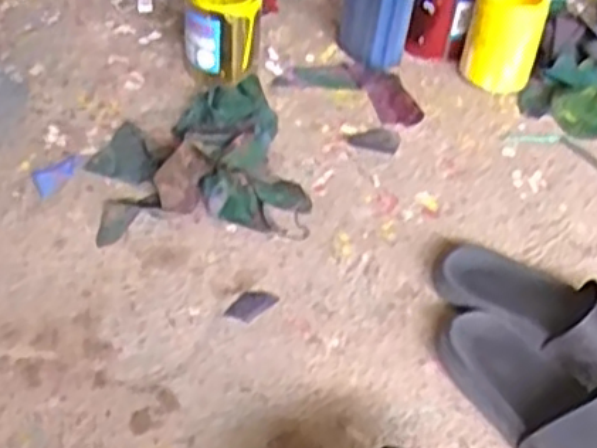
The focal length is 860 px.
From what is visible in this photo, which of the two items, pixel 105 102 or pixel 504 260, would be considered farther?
pixel 105 102

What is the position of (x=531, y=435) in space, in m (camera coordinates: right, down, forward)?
(0.209, 0.191, 0.787)

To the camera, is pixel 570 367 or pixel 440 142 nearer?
pixel 570 367

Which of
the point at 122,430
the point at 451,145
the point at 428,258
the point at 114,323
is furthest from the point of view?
the point at 451,145

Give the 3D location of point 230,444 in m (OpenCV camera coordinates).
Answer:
(-0.063, 0.203, 0.787)

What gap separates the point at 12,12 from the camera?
1.310 m

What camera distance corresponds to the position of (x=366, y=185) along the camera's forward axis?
3.508 feet

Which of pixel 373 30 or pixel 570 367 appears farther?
pixel 373 30

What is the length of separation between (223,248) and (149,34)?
1.533ft

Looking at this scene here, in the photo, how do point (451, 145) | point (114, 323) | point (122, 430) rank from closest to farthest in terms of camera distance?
point (122, 430), point (114, 323), point (451, 145)

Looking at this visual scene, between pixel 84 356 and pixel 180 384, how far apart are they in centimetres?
10.3

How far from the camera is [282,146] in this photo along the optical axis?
110.5 centimetres

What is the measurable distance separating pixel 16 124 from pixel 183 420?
1.683 feet

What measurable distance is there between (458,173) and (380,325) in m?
0.279

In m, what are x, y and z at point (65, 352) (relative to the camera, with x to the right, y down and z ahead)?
(-0.234, 0.129, 0.853)

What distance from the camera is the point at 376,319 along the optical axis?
91.7 cm

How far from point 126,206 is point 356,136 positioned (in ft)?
1.069

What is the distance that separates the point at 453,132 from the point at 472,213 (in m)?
0.157

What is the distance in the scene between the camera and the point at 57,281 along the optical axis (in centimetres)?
92.5

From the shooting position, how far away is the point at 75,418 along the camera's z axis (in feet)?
2.627

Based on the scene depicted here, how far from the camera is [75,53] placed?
1217 millimetres

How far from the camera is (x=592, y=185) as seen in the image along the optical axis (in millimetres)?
1098

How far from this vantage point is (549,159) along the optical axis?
113.2cm
